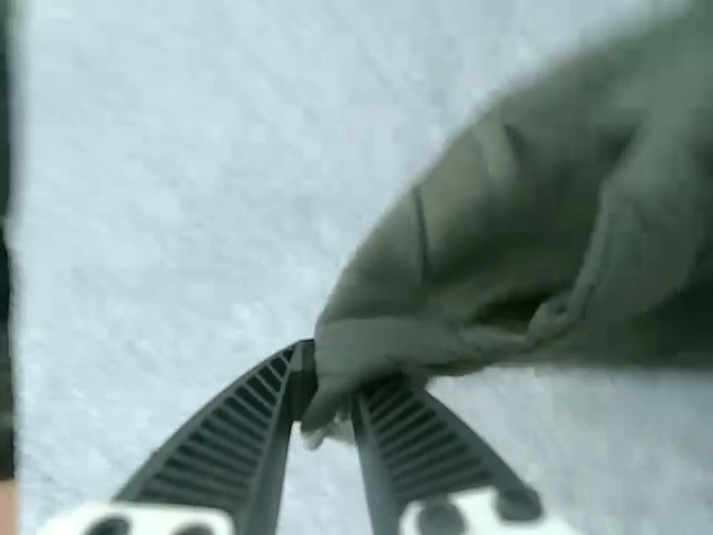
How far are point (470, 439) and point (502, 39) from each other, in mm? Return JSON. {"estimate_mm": 193}
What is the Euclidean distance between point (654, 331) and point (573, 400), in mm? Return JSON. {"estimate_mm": 44}
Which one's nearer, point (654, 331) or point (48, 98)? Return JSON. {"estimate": "point (654, 331)"}
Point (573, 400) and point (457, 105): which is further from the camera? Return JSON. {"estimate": "point (457, 105)"}
